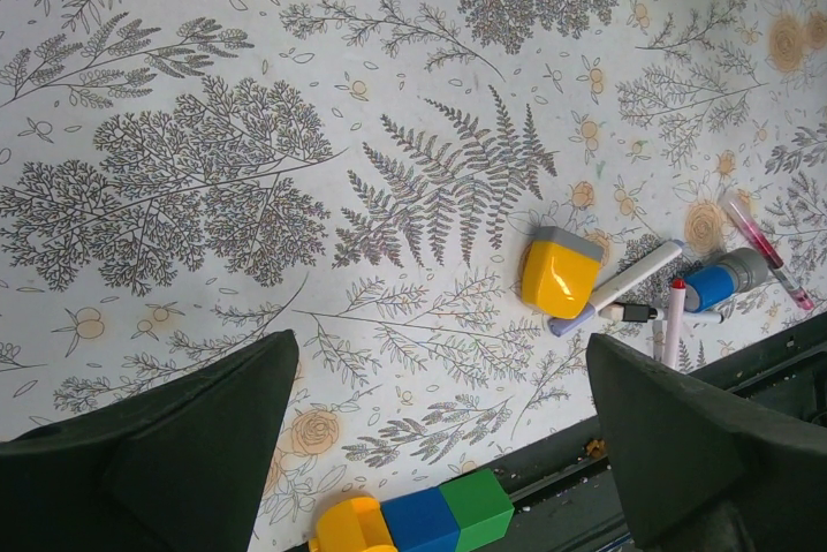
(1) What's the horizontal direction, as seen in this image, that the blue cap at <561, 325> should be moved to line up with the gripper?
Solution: left
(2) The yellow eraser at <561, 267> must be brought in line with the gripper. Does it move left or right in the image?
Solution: left
